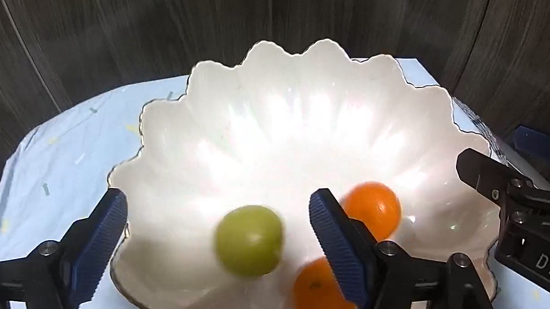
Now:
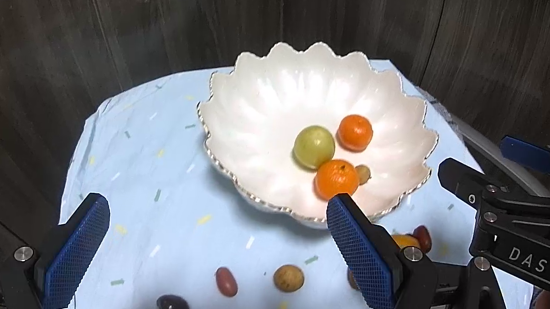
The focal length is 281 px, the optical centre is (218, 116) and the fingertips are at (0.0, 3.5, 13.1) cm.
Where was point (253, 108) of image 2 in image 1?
[219, 151]
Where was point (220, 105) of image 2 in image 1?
[158, 154]
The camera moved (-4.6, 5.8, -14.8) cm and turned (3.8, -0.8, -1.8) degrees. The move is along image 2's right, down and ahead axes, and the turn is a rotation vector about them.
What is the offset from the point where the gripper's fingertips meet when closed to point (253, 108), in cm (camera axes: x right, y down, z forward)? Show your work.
Same point in image 1: (219, 151)
Lens distortion: small
Without the rotation = (219, 151) rotated by (-3.8, 0.8, 1.8) degrees = (222, 170)
Parallax in y = 170 - 108 = 62 px
Pixels from centre = 170 - 116 = 54 px
Depth = (focal length × move down - pixels from centre × move ahead) / parallax = (281 × 5.8 - 54 × (-14.8)) / 62 = (1629.8 - (-799.2)) / 62 = 2429 / 62 = 39.2 cm
Right of the camera = (x - centre x) × depth / focal length = (253 - 218) × 39.2 / 281 = 4.9 cm
Down from the camera = (y - centre y) × depth / focal length = (108 - 116) × 39.2 / 281 = -1.1 cm
From the fingertips = (right, down, depth) - fingertips = (4.9, -1.1, 39.2) - (0.0, 3.5, 13.1) = (4.9, -4.6, 26.1) cm
Would closing now pinch that exact spot? no
